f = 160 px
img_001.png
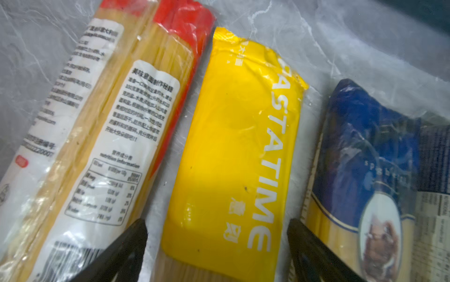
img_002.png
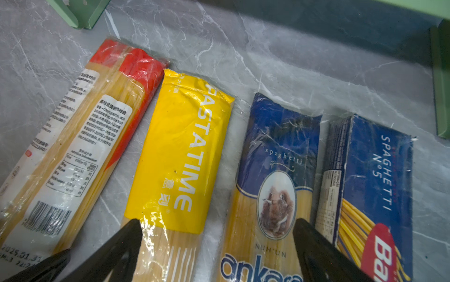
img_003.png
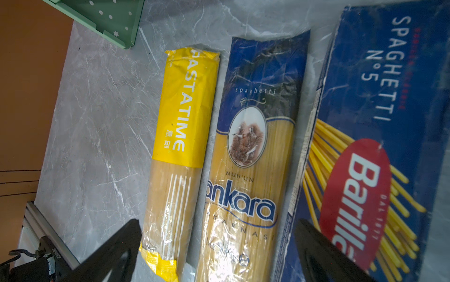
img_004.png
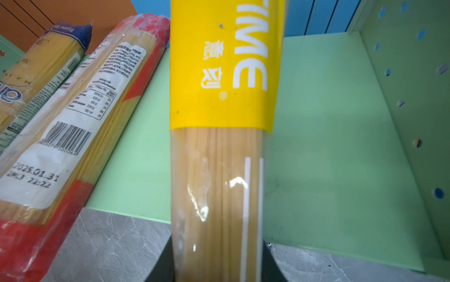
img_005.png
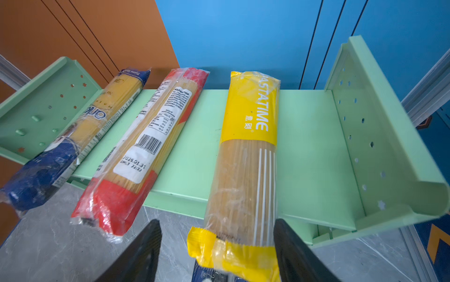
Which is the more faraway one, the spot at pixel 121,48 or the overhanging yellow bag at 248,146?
the spot at pixel 121,48

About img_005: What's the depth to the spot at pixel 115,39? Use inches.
16.1 inches

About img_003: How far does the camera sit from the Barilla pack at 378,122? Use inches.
4.0 inches

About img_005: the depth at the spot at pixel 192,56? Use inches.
16.1 inches

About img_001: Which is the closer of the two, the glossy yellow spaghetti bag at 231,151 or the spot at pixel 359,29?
the glossy yellow spaghetti bag at 231,151

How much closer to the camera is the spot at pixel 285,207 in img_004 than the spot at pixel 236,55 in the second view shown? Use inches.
4.4 inches

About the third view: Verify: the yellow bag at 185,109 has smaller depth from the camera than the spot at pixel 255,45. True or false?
false

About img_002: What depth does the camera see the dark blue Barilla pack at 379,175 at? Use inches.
5.7 inches

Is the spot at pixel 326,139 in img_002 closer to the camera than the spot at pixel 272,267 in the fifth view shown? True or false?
false

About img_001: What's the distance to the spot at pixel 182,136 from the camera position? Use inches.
5.1 inches

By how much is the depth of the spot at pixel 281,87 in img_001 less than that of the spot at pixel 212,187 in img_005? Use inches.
2.5 inches

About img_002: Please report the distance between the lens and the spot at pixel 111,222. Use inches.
6.4 inches

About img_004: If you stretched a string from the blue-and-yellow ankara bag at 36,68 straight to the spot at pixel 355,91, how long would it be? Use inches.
14.3 inches

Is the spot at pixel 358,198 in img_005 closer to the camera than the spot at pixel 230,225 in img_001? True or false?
false

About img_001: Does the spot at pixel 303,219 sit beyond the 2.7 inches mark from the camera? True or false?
true

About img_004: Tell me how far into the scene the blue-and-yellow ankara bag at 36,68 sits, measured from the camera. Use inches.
8.0 inches

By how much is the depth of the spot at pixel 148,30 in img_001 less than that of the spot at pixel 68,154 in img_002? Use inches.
1.5 inches

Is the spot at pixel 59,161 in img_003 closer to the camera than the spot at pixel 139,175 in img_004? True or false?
false

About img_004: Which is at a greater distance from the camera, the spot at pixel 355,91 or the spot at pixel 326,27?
the spot at pixel 326,27

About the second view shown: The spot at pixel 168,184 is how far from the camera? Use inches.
5.7 inches

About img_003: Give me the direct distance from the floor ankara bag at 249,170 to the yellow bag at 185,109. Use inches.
4.1 inches

